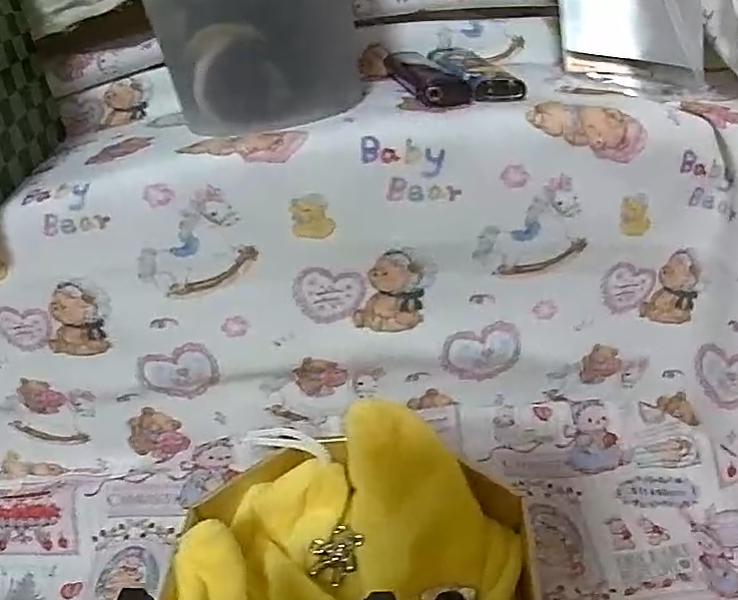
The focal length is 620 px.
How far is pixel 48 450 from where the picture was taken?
0.28 meters

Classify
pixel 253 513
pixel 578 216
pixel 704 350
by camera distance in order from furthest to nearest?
1. pixel 704 350
2. pixel 578 216
3. pixel 253 513

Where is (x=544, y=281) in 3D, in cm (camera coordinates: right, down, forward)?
(7.4, -1.0, 25.5)

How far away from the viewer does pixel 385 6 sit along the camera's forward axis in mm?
301

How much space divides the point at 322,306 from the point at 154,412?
0.10m

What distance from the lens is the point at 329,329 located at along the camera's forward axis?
0.842 ft

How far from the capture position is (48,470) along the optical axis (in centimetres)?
28.2

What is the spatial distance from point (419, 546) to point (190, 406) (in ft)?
0.42

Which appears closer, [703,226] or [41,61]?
[703,226]

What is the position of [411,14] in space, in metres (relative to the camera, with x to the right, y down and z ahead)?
(0.028, -0.155, 0.307)

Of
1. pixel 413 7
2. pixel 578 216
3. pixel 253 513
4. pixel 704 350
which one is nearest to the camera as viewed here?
pixel 253 513

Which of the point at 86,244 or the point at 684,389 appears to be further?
the point at 684,389

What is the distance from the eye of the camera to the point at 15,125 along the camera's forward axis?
0.799 feet

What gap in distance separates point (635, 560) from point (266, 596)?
0.15 metres

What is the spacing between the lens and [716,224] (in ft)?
0.79

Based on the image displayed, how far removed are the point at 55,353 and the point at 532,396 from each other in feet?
0.71

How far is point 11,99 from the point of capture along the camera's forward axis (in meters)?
0.24

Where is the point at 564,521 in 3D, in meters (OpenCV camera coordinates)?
(0.083, 0.085, 0.232)

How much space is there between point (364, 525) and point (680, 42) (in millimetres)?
264

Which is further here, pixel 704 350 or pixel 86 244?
pixel 704 350

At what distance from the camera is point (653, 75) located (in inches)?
10.55

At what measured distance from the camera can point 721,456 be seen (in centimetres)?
24.6

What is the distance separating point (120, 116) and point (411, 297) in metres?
0.18
